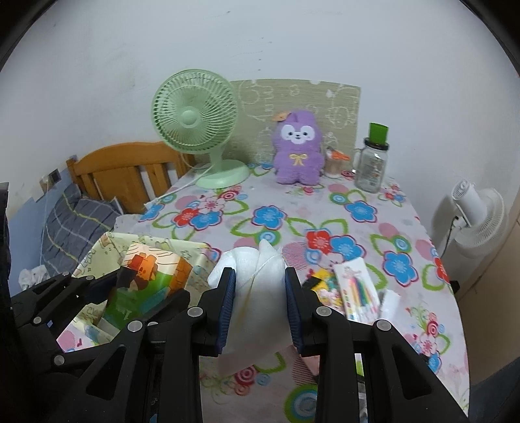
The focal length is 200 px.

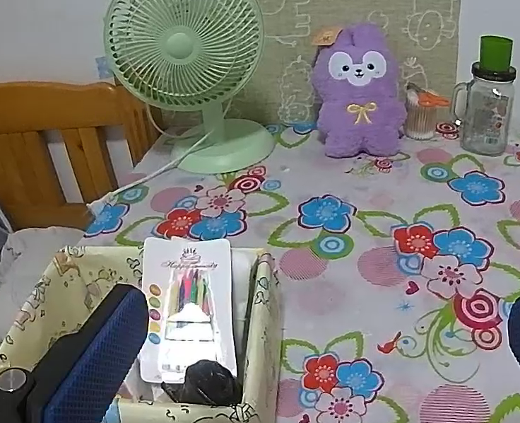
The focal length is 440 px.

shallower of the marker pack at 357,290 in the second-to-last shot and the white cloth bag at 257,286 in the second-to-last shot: white cloth bag
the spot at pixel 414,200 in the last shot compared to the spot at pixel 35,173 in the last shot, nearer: spot at pixel 414,200 in the last shot
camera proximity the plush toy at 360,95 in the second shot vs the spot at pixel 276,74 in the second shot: plush toy at 360,95 in the second shot
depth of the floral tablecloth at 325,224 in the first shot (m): 0.396
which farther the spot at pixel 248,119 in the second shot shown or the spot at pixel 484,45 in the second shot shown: spot at pixel 248,119 in the second shot shown
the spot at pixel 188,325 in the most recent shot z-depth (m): 0.304
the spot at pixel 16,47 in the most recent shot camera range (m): 0.787
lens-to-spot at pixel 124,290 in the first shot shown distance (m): 0.116
